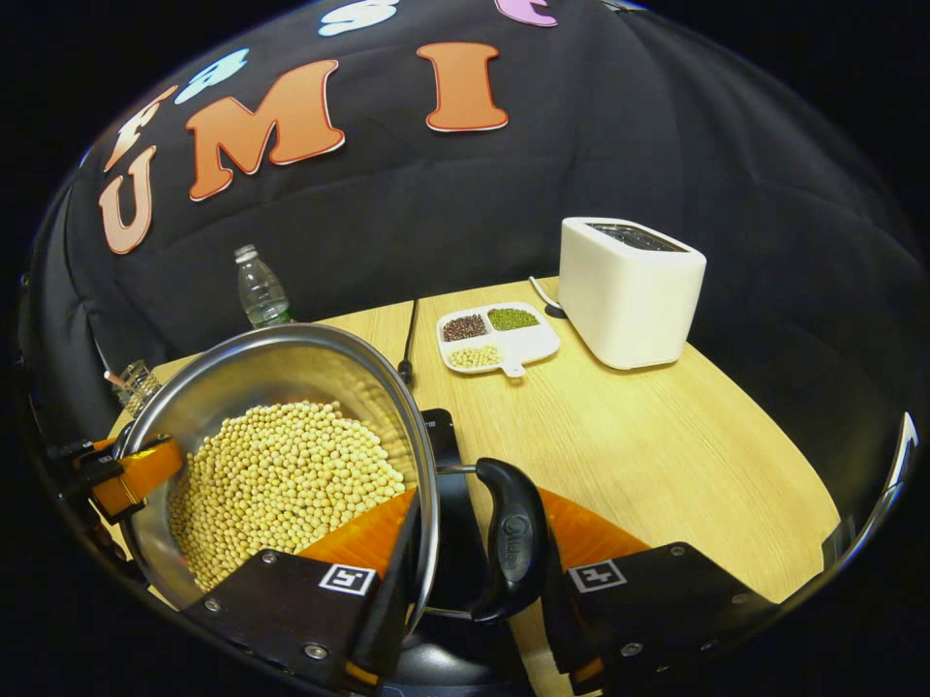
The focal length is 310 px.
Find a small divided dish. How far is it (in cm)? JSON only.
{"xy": [524, 345], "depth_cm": 36.7}
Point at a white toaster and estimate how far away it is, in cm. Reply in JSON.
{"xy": [632, 272], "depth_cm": 24.4}
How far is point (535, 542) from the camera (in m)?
0.083
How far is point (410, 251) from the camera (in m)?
0.573
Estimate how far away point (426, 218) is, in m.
0.534
